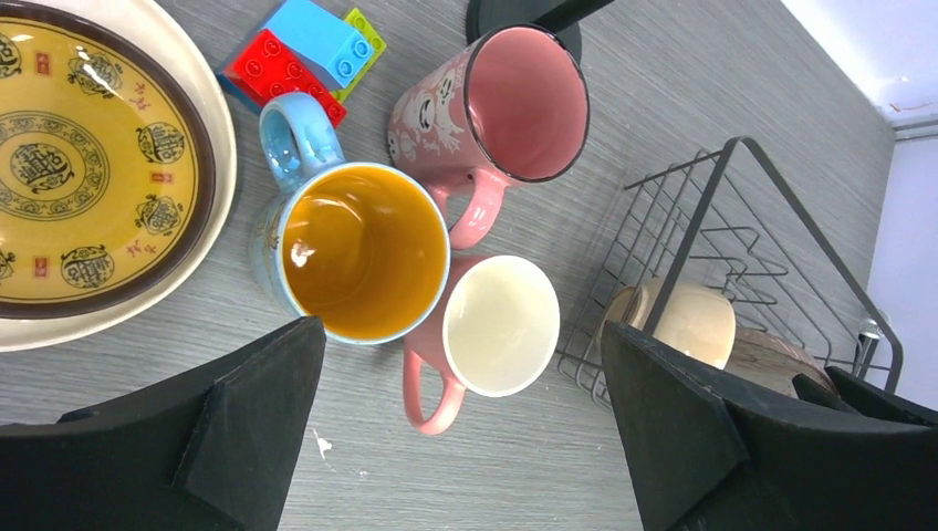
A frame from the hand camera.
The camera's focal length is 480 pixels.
- Should the glossy plate at pixel [164, 41] be moved right in order to line up with the stationary gripper? Return a boolean.
- True
- Imagine someone sliding the yellow plate at pixel [105, 149] over to the pink mug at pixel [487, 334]. Right or left, in the image?
- Right
- With respect to the yellow plate at pixel [105, 149], does the pink mug appear down or up in the frame?
- Down
- Which is it in the photo: is the yellow plate at pixel [105, 149] up or down from the glossy plate at pixel [164, 41]?
- Down
- Does pushing the gripper 8.5 cm ahead make its fingertips undershoot the glossy plate at pixel [164, 41]? Return a boolean.
- True
